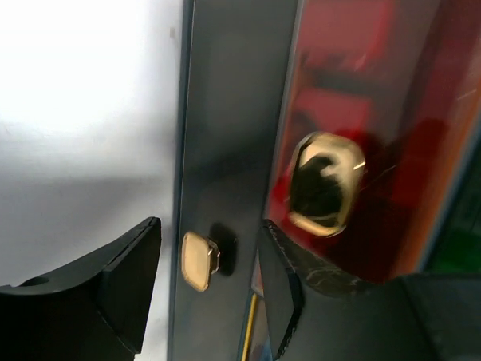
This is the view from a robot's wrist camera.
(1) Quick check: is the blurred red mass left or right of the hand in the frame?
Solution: Right.
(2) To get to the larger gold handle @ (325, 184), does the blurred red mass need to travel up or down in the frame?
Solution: Down.
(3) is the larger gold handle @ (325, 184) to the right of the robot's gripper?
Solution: Yep.
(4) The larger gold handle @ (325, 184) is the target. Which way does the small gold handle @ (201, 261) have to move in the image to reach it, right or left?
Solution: Right.
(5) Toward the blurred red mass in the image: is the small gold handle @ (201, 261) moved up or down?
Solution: Up.
